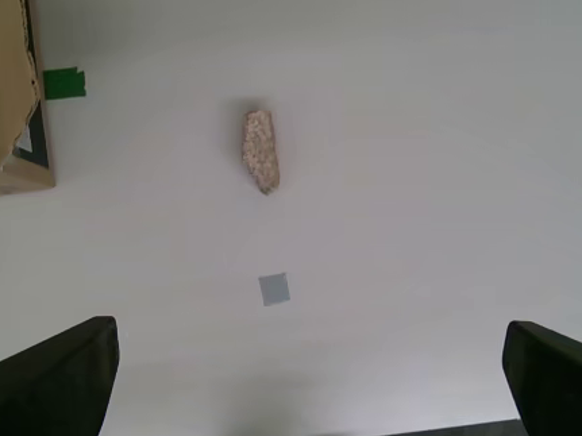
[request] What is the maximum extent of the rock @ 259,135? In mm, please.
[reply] 68
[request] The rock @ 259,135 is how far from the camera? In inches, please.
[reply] 16.7
